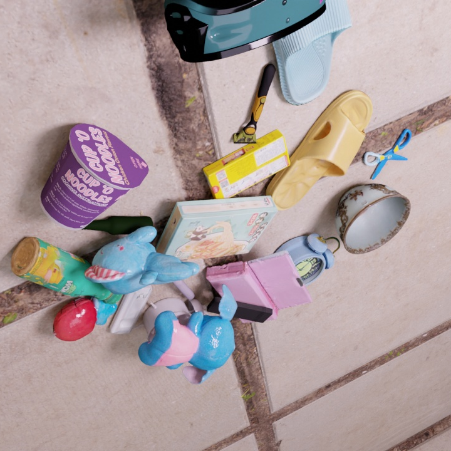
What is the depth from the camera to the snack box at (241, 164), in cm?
101.3
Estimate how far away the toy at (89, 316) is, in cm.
107.1
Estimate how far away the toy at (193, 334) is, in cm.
114.5
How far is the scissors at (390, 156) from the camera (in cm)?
117.2
